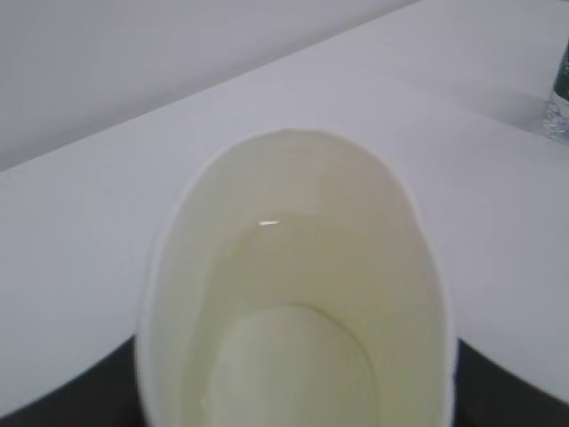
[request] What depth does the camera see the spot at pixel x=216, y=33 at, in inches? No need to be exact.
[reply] 16
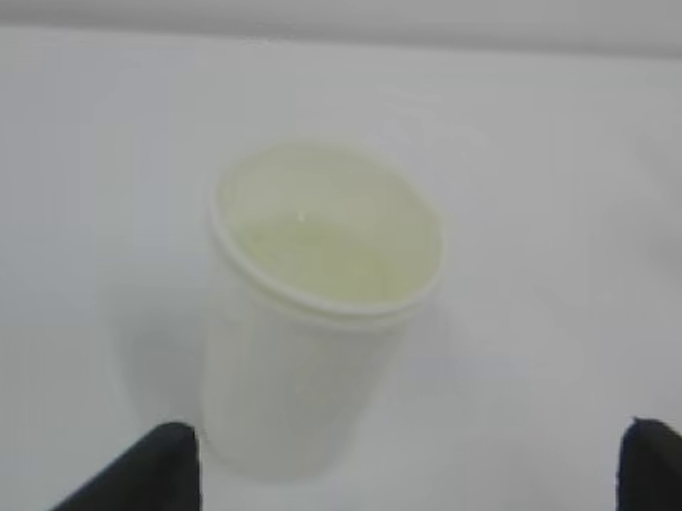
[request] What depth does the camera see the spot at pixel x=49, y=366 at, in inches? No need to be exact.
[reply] 10
